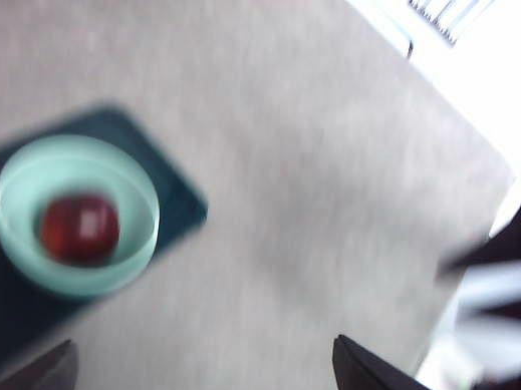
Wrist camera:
**Question:** Which vertical edge of the picture, right or left, is furthest from the bowl at (134,247)?
(A) left (B) right
**Answer:** (B)

**Question:** Does dragging the bowl at (134,247) leftward take it away from the middle of the image?
(A) yes (B) no
**Answer:** (A)

